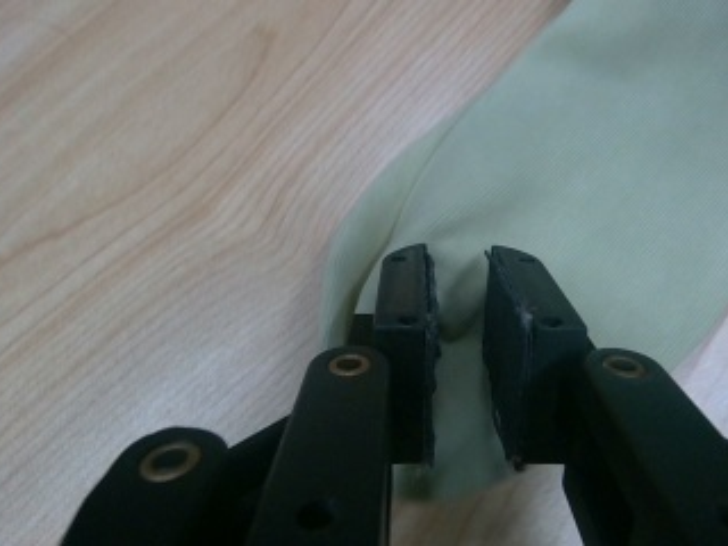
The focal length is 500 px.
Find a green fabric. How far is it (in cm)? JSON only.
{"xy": [633, 162], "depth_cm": 11.1}
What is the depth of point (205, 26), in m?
0.15
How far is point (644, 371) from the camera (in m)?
0.07
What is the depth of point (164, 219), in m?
0.13
